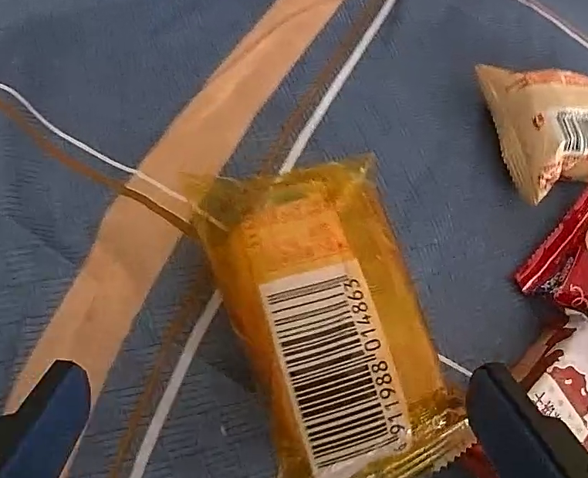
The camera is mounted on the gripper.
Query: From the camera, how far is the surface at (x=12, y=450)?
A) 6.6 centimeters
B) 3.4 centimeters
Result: A
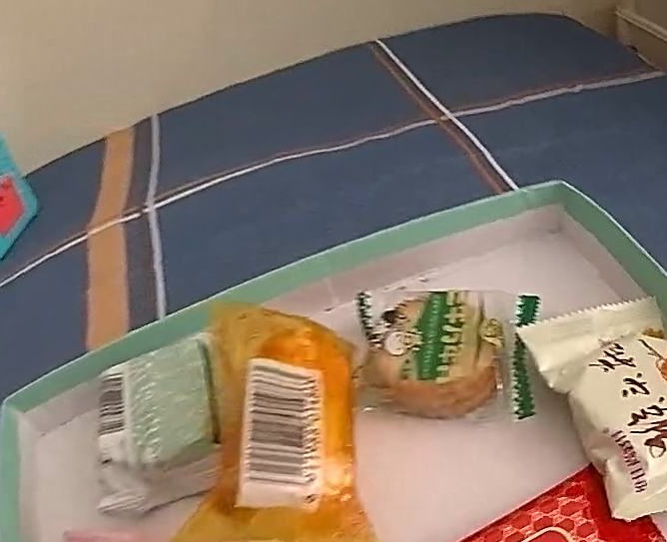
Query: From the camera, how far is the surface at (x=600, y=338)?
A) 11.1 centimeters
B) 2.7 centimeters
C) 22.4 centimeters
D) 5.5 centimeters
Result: C
